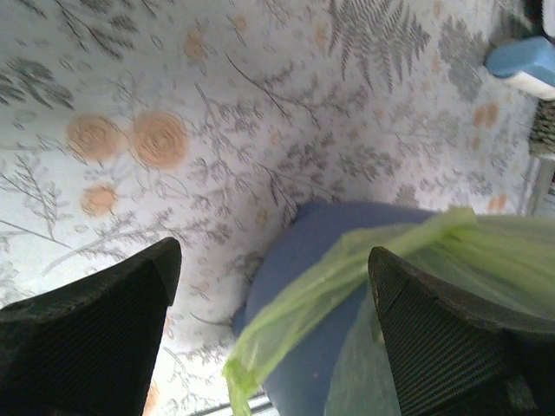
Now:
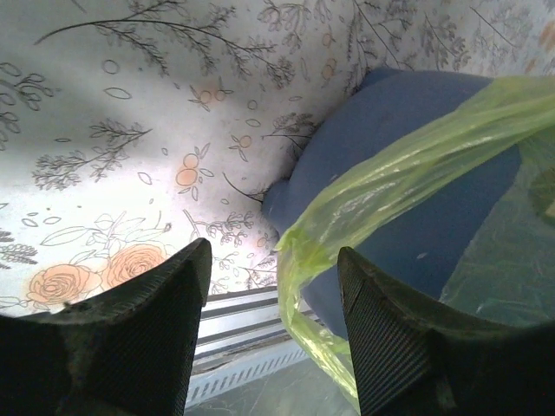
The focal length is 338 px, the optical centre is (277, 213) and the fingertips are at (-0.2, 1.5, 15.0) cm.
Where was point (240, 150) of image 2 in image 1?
[201, 293]
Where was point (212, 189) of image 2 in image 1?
[185, 327]
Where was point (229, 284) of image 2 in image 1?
[219, 397]
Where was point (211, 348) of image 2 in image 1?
out of view
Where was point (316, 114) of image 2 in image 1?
[260, 250]
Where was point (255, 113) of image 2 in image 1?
[206, 265]
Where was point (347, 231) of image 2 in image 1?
[267, 358]
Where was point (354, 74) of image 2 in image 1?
[286, 213]
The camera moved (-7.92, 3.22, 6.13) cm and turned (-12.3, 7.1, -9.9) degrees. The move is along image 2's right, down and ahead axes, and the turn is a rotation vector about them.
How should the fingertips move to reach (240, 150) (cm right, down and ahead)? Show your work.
Same point in image 1: (201, 293)
Lens distortion: small
With the camera's turn undone = (201, 293) rotated by (12.3, -7.1, 9.9) degrees = (151, 203)
Parallax in x = 151 - 240 = -89 px
Pixels from centre = 151 - 277 = -126 px
Depth = (focal length * move right - pixels from centre * move ahead) / parallax = (338 * (-7.92) - (-126) * 6.13) / (-89) = (-2676.96 - (-772.38)) / (-89) = -1904.58 / (-89) = 21.4 cm
Right of the camera = (x - centre x) * depth / focal length = (240 - 277) * 21.4 / 338 = -2.3 cm
Down from the camera = (y - centre y) * depth / focal length = (150 - 213) * 21.4 / 338 = -4.0 cm
From the fingertips = (right, down, depth) - fingertips = (-2.3, -4.0, 21.4) - (-0.2, 1.5, 15.0) = (-2.1, -5.5, 6.4) cm
Between the fingers? no
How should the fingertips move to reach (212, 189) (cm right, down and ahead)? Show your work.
Same point in image 1: (185, 327)
Lens distortion: small
With the camera's turn undone = (185, 327) rotated by (12.3, -7.1, 9.9) degrees = (131, 233)
Parallax in x = 131 - 212 = -81 px
Pixels from centre = 131 - 277 = -146 px
Depth = (focal length * move right - pixels from centre * move ahead) / parallax = (338 * (-7.92) - (-146) * 6.13) / (-81) = (-2676.96 - (-894.98)) / (-81) = -1781.98 / (-81) = 22.0 cm
Right of the camera = (x - centre x) * depth / focal length = (212 - 277) * 22.0 / 338 = -4.2 cm
Down from the camera = (y - centre y) * depth / focal length = (189 - 213) * 22.0 / 338 = -1.6 cm
From the fingertips = (right, down, depth) - fingertips = (-4.2, -1.6, 22.0) - (-0.2, 1.5, 15.0) = (-4.0, -3.1, 7.0) cm
Between the fingers? no
